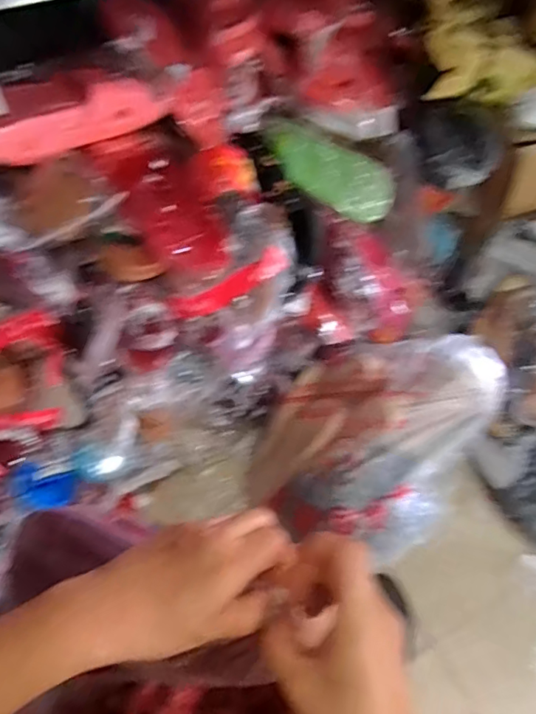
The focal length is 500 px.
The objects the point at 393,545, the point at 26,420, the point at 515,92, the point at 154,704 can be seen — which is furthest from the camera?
the point at 515,92

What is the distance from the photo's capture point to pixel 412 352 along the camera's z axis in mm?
843

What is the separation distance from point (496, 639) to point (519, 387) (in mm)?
422

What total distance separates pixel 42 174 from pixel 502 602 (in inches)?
37.93

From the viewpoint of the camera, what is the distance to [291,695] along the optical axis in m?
0.272

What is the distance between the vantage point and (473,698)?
799mm

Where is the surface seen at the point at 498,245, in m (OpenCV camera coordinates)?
(0.455, -0.219, 0.985)

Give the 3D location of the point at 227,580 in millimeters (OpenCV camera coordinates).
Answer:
(-24, 130, 289)

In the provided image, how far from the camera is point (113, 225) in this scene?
625 millimetres

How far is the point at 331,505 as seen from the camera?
2.583 feet

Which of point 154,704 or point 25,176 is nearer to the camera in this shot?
point 154,704

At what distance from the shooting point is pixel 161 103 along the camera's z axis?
685 millimetres

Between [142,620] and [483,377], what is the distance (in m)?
0.700

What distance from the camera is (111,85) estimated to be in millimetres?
636

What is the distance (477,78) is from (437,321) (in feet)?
1.422

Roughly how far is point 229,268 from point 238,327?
0.092m

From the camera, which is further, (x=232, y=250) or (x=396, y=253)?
(x=396, y=253)

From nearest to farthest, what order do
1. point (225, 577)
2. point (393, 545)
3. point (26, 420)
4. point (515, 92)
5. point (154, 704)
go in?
point (225, 577) → point (154, 704) → point (26, 420) → point (393, 545) → point (515, 92)

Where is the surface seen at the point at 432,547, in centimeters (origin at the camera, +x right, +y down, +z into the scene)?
(29.8, 34.6, 90.6)

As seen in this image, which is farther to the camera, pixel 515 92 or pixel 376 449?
pixel 515 92

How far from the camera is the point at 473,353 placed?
83.4cm

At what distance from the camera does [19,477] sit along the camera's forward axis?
0.744m

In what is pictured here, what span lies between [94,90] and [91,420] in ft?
1.425
